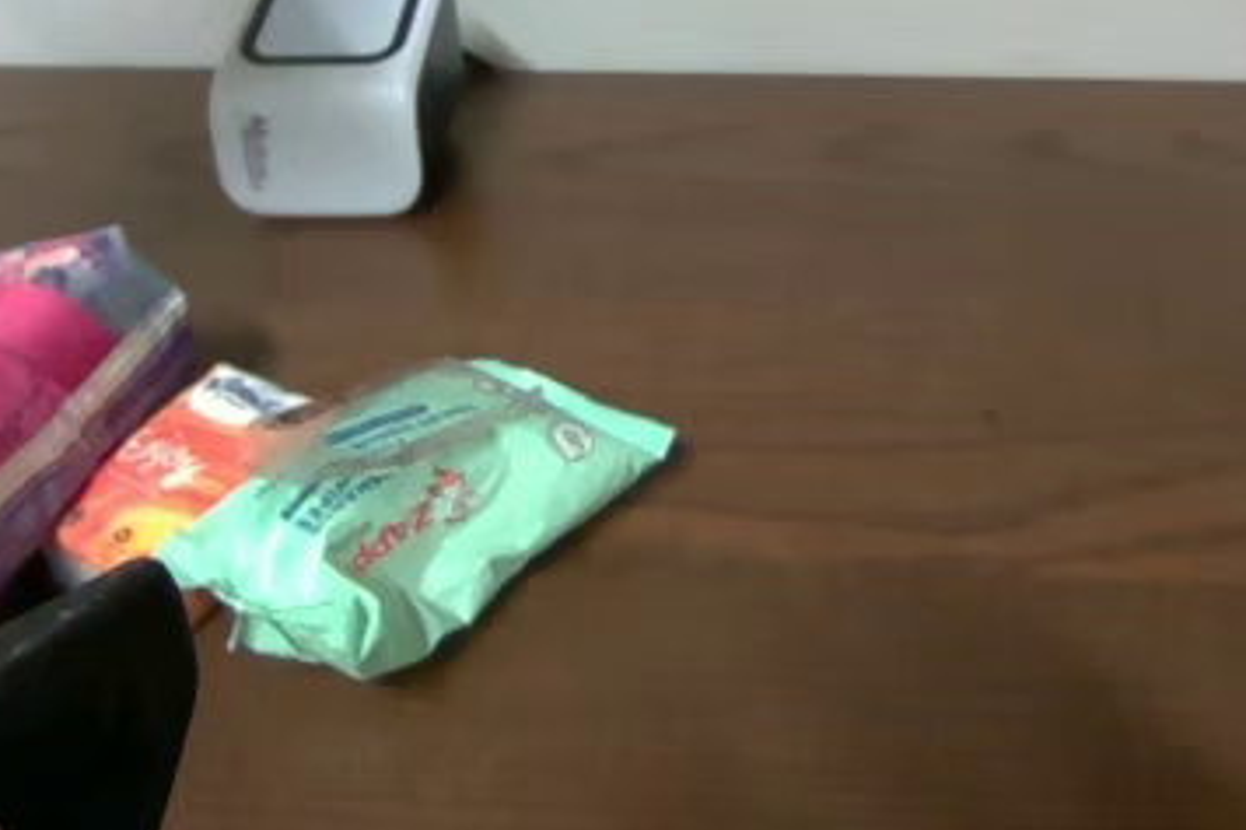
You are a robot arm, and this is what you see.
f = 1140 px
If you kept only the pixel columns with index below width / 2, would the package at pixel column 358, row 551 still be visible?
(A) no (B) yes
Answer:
B
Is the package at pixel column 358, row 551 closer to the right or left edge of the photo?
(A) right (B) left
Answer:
B
